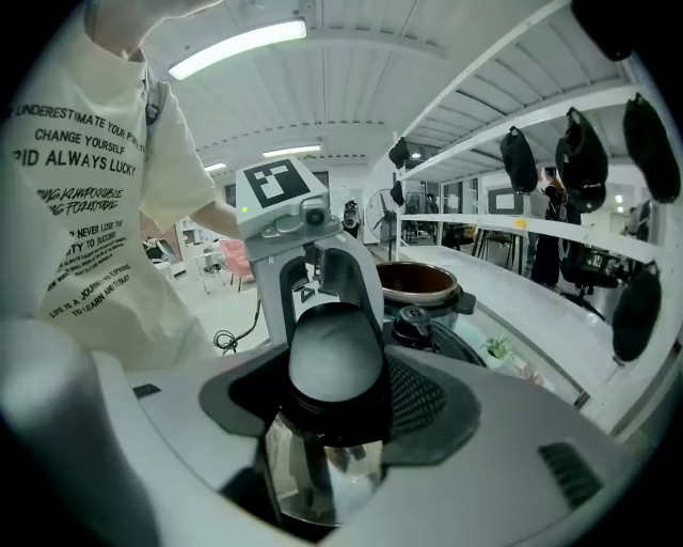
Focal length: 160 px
[request] camera to the spot at x=443, y=176 distance pls
(1) 1360 mm
(2) 1955 mm
(3) 946 mm
(4) 658 mm
[reply] 1
[request] camera to the handle at x=336, y=358 distance pls
(1) 19 mm
(2) 39 mm
(3) 169 mm
(4) 81 mm
[reply] 4
[request] camera to the spot at x=336, y=279 distance pls
(1) 96 mm
(2) 194 mm
[reply] 2
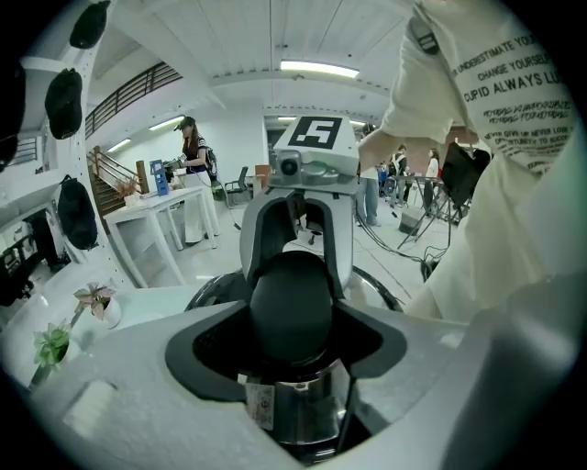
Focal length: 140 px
[request] camera to the spot at x=247, y=157 distance pls
(1) 1757 mm
(2) 2477 mm
(3) 1247 mm
(4) 3492 mm
[reply] 4
[request] camera to the spot at x=363, y=210 distance pls
(1) 2091 mm
(2) 4107 mm
[reply] 1
[request] camera to the spot at x=300, y=320 distance pls
(1) 81 mm
(2) 44 mm
[reply] 1
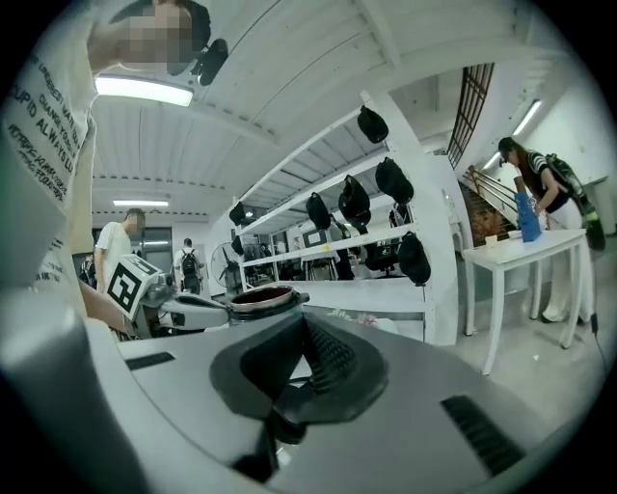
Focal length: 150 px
[request] camera to the spot at x=335, y=112 distance pls
(1) 3042 mm
(2) 755 mm
(3) 1516 mm
[reply] 3
[request] camera to the spot at x=248, y=240 distance pls
(1) 9376 mm
(2) 5709 mm
[reply] 2
[request] camera to the spot at x=225, y=159 distance pls
(1) 557 mm
(2) 1120 mm
(3) 2249 mm
(4) 278 mm
[reply] 3
